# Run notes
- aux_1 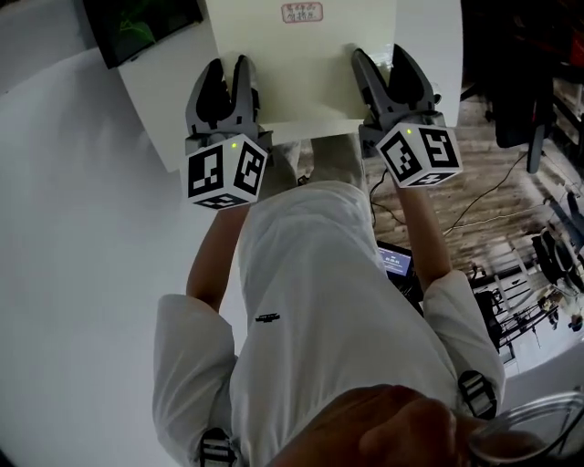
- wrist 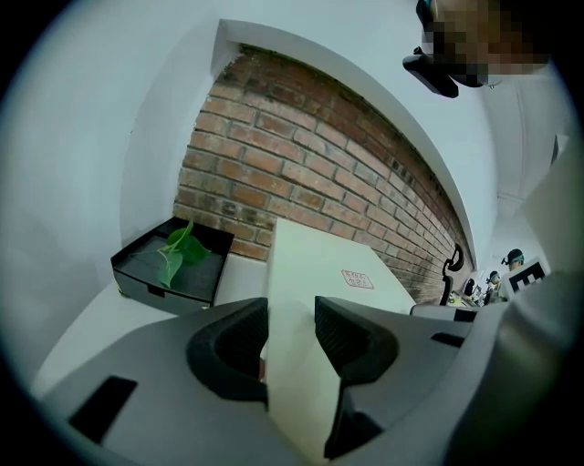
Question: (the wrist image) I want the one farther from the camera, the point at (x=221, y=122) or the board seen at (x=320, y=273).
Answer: point at (x=221, y=122)

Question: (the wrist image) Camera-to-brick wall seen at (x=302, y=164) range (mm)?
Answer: 420

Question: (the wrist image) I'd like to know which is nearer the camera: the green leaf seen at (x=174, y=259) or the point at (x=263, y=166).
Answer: green leaf seen at (x=174, y=259)

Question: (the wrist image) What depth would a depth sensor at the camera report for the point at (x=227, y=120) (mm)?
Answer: 328

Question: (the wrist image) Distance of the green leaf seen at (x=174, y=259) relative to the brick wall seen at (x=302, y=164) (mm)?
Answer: 423

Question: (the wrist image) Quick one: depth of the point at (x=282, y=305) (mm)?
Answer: 107

